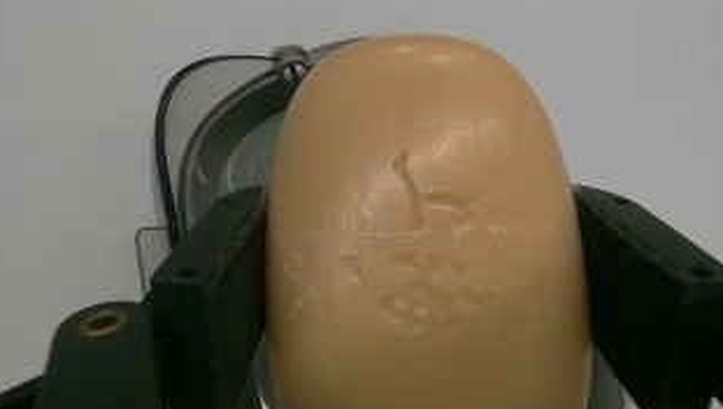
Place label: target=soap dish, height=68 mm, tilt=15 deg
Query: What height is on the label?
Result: 68 mm
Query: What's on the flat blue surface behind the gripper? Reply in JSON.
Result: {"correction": "the surface behind the gripper is pale grey or white, not blue", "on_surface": "nothing plain to see"}
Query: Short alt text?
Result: Tan bar held in a dark gripper
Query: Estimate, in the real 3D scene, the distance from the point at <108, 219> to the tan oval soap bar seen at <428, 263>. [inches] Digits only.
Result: 5.1
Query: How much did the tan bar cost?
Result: Can't tell from the photo.
